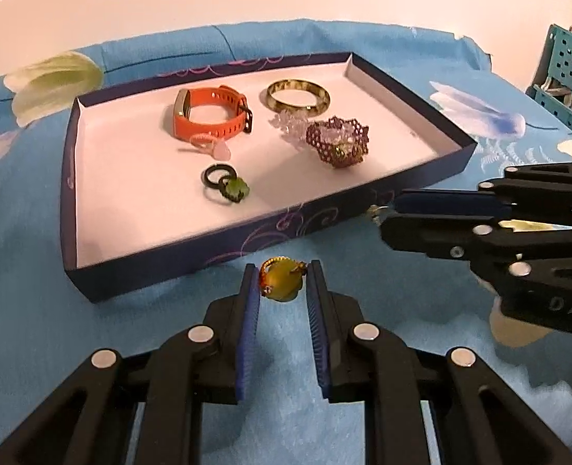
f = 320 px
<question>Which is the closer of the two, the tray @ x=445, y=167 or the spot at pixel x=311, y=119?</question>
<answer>The tray @ x=445, y=167 is closest.</answer>
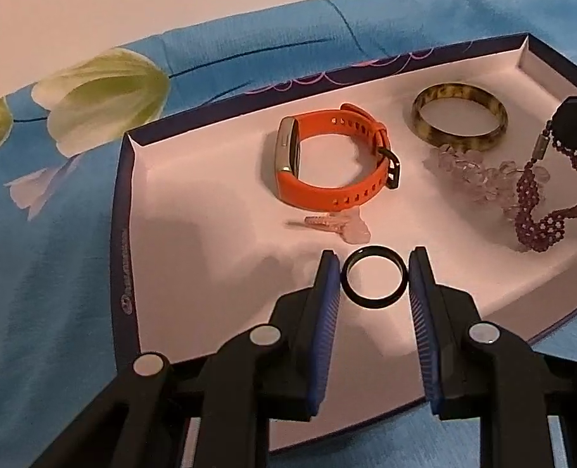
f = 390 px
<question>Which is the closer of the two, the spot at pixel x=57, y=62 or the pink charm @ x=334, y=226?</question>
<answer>The pink charm @ x=334, y=226 is closest.</answer>
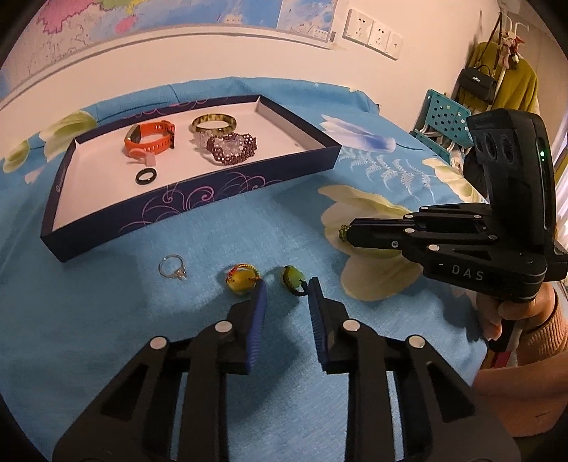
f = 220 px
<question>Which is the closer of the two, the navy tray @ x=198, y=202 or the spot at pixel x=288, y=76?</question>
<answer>The navy tray @ x=198, y=202 is closest.</answer>
